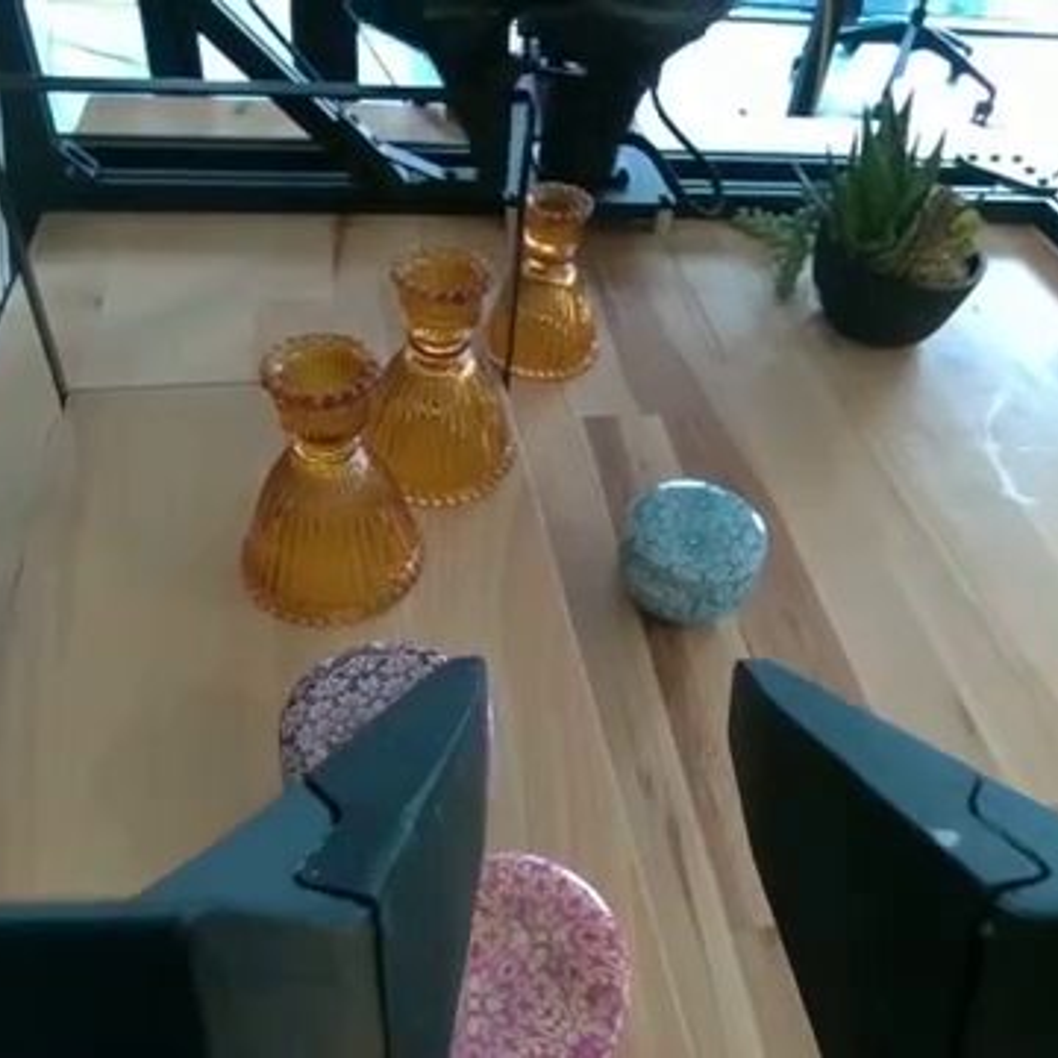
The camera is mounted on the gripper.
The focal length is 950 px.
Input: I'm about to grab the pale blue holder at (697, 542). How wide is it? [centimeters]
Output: Approx. 5.8 centimeters.
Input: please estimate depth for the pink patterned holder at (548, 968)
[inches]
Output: Approx. 9.1 inches.
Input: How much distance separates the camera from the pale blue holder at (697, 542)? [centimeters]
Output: Approx. 40.3 centimeters.
